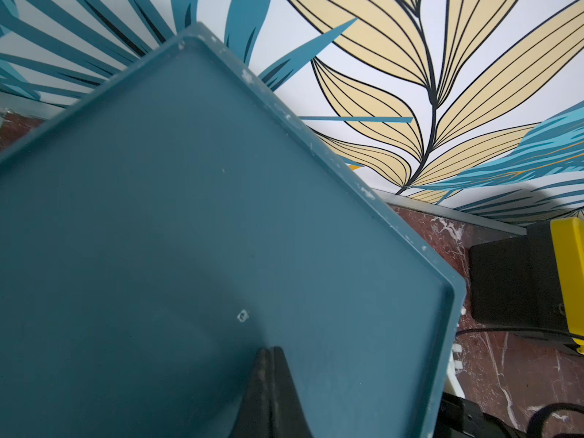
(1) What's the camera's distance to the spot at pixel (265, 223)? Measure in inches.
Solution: 4.5 inches.
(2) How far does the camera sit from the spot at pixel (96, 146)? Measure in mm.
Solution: 92 millimetres.
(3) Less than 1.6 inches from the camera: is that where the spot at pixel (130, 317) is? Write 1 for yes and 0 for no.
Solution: 0
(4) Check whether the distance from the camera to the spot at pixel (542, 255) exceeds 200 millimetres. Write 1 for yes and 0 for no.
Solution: 1
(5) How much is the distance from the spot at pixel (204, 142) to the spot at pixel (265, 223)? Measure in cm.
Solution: 4.6 centimetres.
